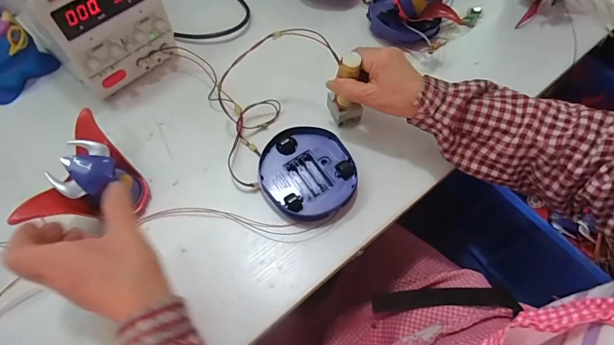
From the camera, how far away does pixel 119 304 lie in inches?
10.05

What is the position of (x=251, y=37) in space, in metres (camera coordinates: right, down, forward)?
(-0.085, -0.209, 0.547)

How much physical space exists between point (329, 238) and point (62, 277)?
0.797ft

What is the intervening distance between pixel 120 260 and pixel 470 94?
13.92 inches

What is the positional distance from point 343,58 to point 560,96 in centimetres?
59.3

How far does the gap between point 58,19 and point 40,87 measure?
0.484ft

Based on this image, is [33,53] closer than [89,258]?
No

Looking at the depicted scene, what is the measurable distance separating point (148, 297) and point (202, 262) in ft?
0.392

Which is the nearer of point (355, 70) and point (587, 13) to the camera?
point (355, 70)

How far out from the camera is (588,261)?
1.724 feet

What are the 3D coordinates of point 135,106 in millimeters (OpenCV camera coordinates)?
(-225, -86, 464)

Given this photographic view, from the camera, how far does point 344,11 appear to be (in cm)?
57.4

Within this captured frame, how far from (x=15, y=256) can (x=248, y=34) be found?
1.381 feet

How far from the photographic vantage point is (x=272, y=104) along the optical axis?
0.458 m

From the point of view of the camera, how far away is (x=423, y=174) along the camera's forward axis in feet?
1.425

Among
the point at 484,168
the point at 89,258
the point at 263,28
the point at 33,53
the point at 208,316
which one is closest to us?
the point at 89,258

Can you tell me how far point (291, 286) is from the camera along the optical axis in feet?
1.202

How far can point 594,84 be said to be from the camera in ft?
2.301

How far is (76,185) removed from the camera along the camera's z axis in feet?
1.129

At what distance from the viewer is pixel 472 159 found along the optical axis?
0.392 m

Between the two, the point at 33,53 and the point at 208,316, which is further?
the point at 33,53

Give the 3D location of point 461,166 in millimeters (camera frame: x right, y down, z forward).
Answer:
(171, -7, 393)

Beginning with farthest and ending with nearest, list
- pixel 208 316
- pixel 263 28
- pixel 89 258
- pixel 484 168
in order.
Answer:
pixel 263 28 → pixel 484 168 → pixel 208 316 → pixel 89 258
